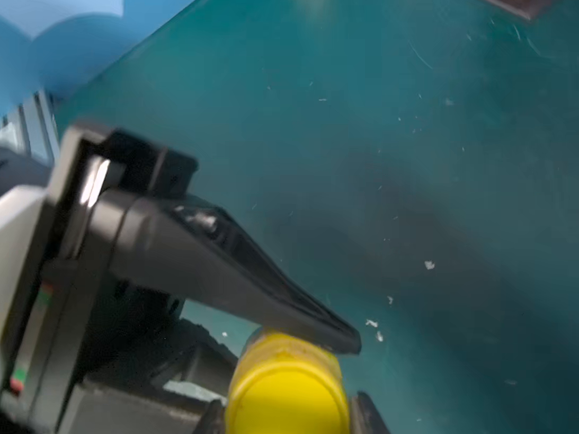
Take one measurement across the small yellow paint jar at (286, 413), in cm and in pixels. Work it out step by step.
True size ≈ 3.0 cm
Opposite edges: (228, 413), (348, 413)
Size in the image = 348 − 228 = 120 px
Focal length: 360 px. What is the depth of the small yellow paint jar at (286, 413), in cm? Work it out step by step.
Distance = focal length × true size / size in the image = 360 × 3.0 / 120 = 9.0 cm
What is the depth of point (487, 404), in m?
0.225
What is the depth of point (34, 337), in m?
0.105
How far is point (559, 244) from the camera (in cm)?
25.0
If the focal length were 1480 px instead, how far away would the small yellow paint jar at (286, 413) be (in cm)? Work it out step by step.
Distance = focal length × true size / size in the image = 1480 × 3.0 / 120 = 37.0 cm
